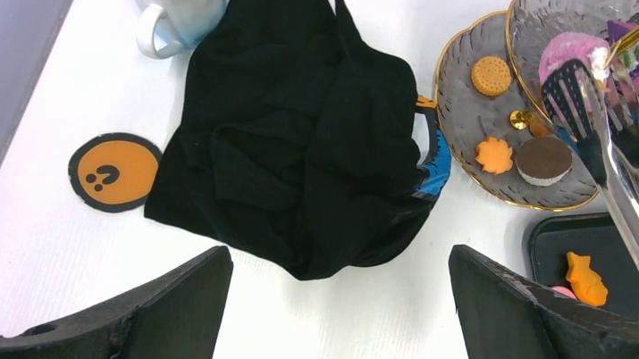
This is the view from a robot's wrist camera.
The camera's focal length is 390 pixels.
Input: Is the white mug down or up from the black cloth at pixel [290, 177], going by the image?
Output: up
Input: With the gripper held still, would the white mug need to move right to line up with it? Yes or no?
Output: yes
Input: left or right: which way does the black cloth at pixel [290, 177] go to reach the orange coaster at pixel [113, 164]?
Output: left
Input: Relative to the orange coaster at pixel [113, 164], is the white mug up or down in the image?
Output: up
